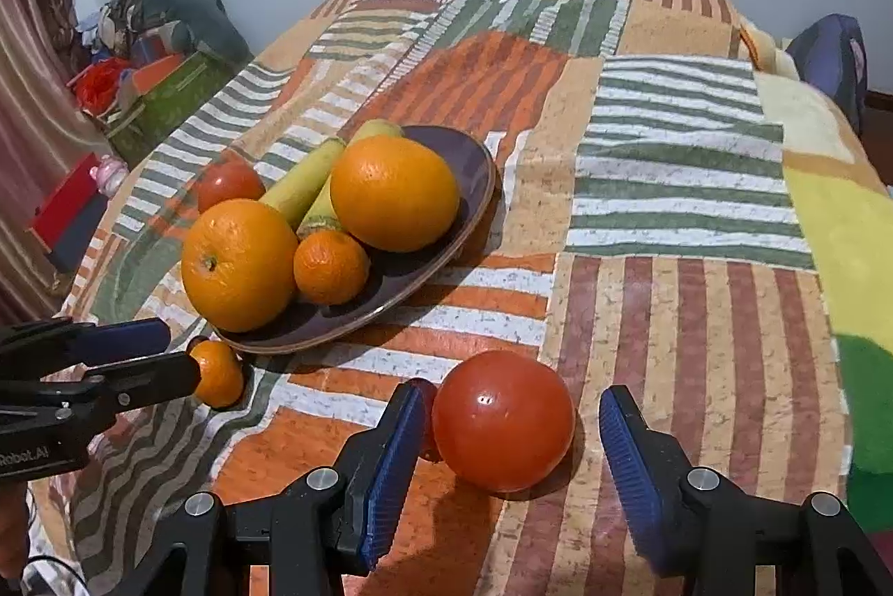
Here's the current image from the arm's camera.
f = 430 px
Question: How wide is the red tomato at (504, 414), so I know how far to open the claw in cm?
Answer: 4.5

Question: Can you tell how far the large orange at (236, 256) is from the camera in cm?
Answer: 16.6

